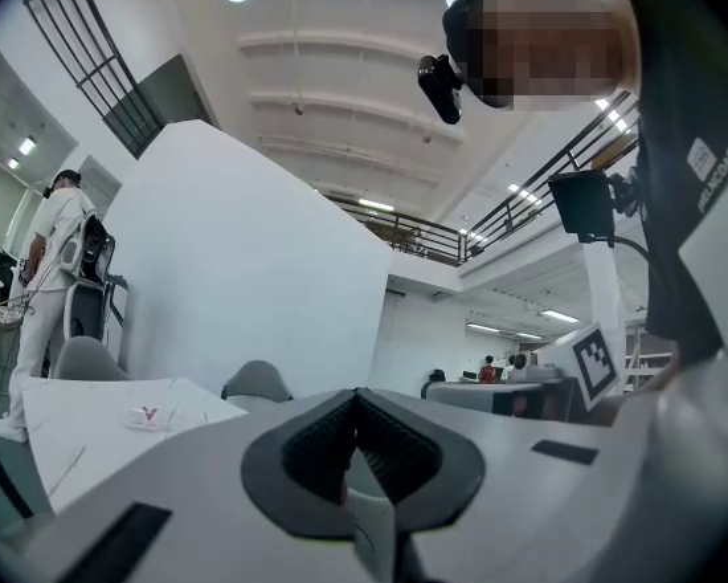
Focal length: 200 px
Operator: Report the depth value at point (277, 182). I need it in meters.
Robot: Roughly 1.782 meters.
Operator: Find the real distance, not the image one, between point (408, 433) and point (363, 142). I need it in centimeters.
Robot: They're about 573.3 centimeters apart.
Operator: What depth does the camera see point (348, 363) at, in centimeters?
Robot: Roughly 157.4 centimeters.
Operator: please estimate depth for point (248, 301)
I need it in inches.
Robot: Looks like 59.3 inches.
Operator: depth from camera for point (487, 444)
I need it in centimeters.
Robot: Maybe 5.5 centimeters.
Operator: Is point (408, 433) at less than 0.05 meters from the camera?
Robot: No.
